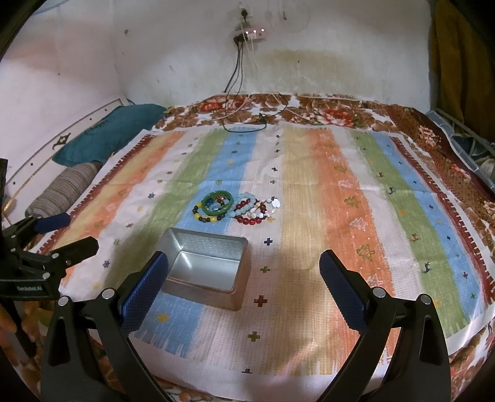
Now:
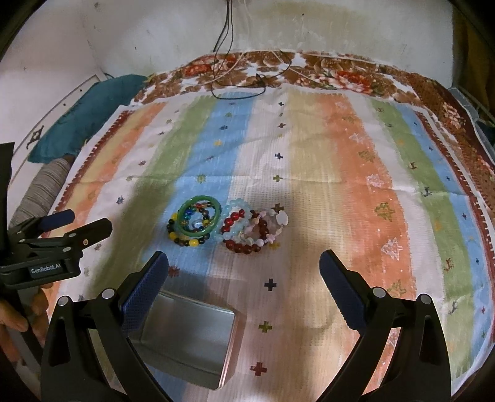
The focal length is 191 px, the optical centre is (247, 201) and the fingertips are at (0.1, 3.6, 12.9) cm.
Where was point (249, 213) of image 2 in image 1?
[254, 200]
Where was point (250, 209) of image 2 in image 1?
[254, 198]
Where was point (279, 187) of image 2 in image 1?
[274, 187]
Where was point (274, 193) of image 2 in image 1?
[271, 190]
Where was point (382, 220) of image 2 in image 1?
[350, 207]
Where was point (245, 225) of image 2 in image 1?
[251, 207]
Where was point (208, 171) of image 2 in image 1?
[223, 177]
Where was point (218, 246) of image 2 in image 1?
[231, 221]
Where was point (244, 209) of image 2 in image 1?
[250, 198]
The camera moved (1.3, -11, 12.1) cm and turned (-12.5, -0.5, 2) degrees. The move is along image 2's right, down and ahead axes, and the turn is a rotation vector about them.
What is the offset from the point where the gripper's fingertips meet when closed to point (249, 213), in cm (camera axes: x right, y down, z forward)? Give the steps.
In image 1: (254, 200)
Lens distortion: small
Without the rotation = (254, 200) rotated by (12.5, 0.5, -2) degrees = (255, 157)
Disparity in y = 157 - 213 = -56 px
Pixels from centre = 157 - 201 = -44 px
Depth = (focal length · move down - pixels from centre · move ahead) / disparity = (191 · (-11) - (-44) · 12.1) / (-56) = (-2101 - (-532.4)) / (-56) = -1568.6 / (-56) = 28.0 cm
Right of the camera = (x - centre x) · depth / focal length = (249 - 247) · 28.0 / 191 = 0.3 cm
Down from the camera = (y - centre y) · depth / focal length = (213 - 201) · 28.0 / 191 = 1.8 cm
Offset = (right, down, depth) - fingertips = (0.3, 1.8, 28.0) - (0.1, 3.6, 12.9) = (0.2, -1.8, 15.1) cm
Would closing now pinch that exact spot? no
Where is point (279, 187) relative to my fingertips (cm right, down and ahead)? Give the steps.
In image 1: (274, 187)
Lens distortion: small
Without the rotation = (274, 187) rotated by (12.5, 0.5, -2) degrees = (276, 143)
Disparity in y = 143 - 187 = -44 px
Pixels from centre = 143 - 201 = -58 px
Depth = (focal length · move down - pixels from centre · move ahead) / disparity = (191 · (-11) - (-58) · 12.1) / (-44) = (-2101 - (-701.8)) / (-44) = -1399.2 / (-44) = 31.8 cm
Right of the camera ≈ 5.5 cm
Down from the camera ≈ -2.4 cm
Offset = (right, down, depth) - fingertips = (5.5, -2.4, 31.8) - (0.1, 3.6, 12.9) = (5.4, -6.0, 18.9) cm
Would closing now pinch that exact spot? no
